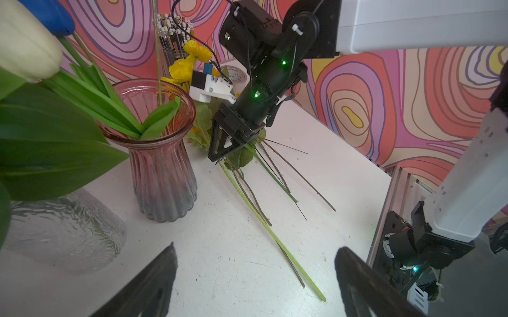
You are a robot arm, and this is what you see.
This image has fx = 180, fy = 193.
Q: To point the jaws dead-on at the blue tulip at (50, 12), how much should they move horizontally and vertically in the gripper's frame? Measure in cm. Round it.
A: The gripper should go 14 centimeters to the left and 12 centimeters up.
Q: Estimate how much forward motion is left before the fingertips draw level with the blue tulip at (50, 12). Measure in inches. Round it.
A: I'd say 4 inches.
